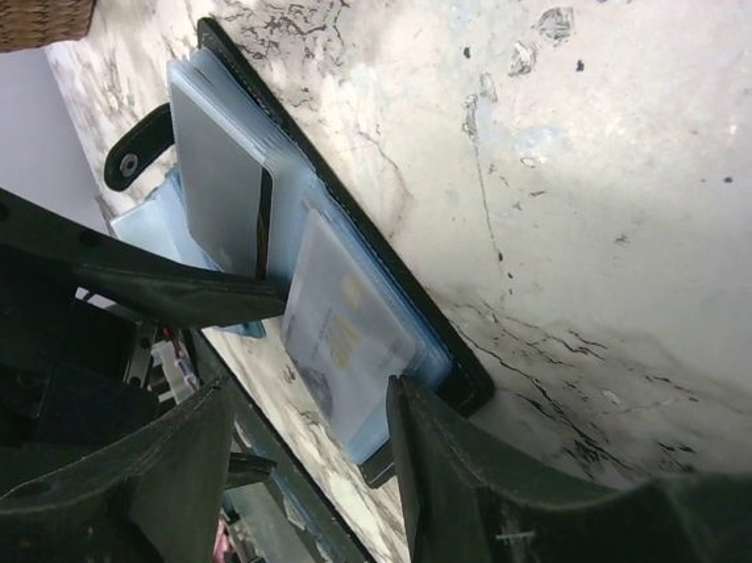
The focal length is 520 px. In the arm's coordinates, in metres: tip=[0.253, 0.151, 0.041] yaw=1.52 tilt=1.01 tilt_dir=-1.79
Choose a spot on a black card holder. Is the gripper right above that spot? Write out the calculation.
Black card holder: pixel (466, 388)
Where the gripper would land: (372, 358)
Offset right in the picture: about 0.032 m
Offset up in the picture: about 0.013 m, after correcting for the viewing angle (in raw pixels, the point is below the landing spot)
Picture right, in the arm's axes = (cos(yaw), sin(yaw)) = (cos(1.52), sin(1.52)) = (0.051, 0.999)
Picture up, in the arm's axes = (-sin(yaw), cos(yaw)) = (-0.999, 0.051)
Move = offset right * picture right + offset up * picture up = 0.032 * (0.051, 0.999) + 0.013 * (-0.999, 0.051) = (-0.011, 0.033) m
Target = tip + move = (0.253, 0.151) + (-0.011, 0.033) = (0.242, 0.184) m
Length of the move = sqrt((-0.011)^2 + 0.033^2) = 0.035 m
Lined up (within 0.02 m)? 0.035 >= 0.02, so no
